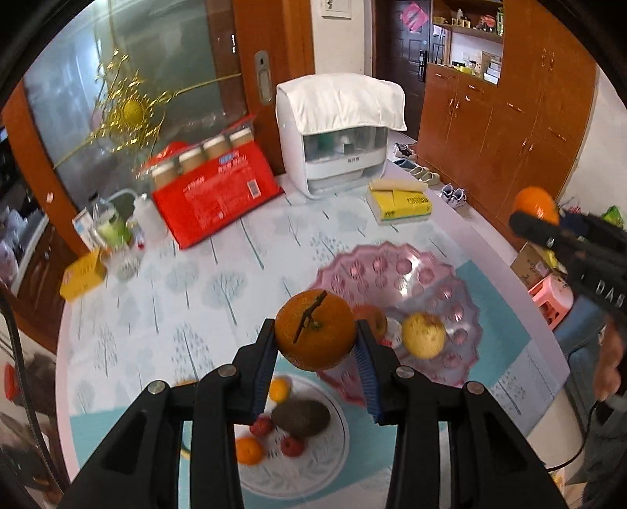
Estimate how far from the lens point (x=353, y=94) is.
0.413 m
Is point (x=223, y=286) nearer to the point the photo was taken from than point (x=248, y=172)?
yes
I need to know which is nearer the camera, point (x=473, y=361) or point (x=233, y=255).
point (x=473, y=361)
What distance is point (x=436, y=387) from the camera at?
0.067 m
